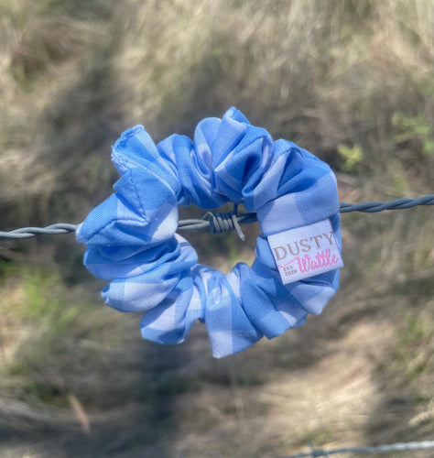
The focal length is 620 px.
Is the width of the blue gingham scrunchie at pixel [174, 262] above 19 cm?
No
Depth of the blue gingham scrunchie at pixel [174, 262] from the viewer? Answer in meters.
About 0.253 m
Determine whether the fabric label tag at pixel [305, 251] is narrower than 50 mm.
Yes
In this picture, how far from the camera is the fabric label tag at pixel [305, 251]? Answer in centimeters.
About 24.7 cm
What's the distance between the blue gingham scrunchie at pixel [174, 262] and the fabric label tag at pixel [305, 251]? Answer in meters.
About 0.053 m
